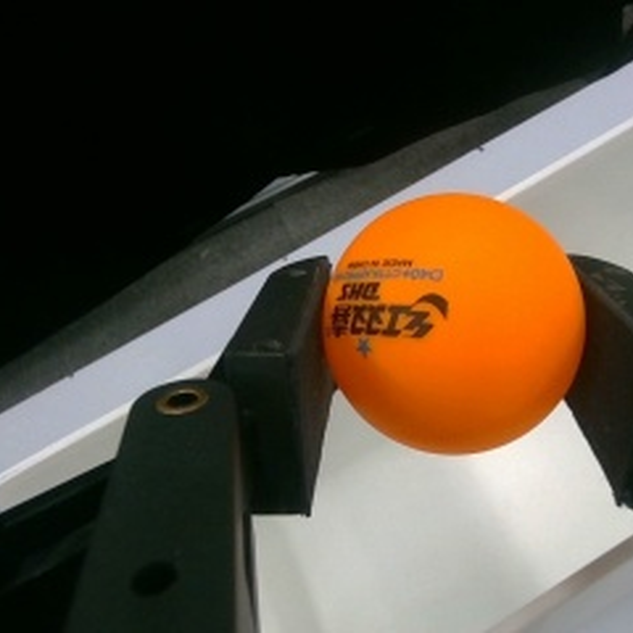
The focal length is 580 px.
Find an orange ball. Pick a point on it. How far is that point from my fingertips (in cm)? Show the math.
Where the fingertips would meet: pixel (450, 349), depth ≈ 11.2 cm
Orange ball: pixel (454, 307), depth ≈ 8.0 cm
Forward = object depth - fingertip depth = 8.0 - 11.2 = -3.2 cm
Right of the fingertips ≈ -0.2 cm
Down from the fingertips ≈ -0.8 cm
Total distance = √(forward² + right² + down²) = √((-3.2)² + (-0.2)² + (-0.8)²) = 3.3 cm
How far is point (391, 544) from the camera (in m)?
0.218
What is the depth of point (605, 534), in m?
0.203
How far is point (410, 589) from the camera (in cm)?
20.8
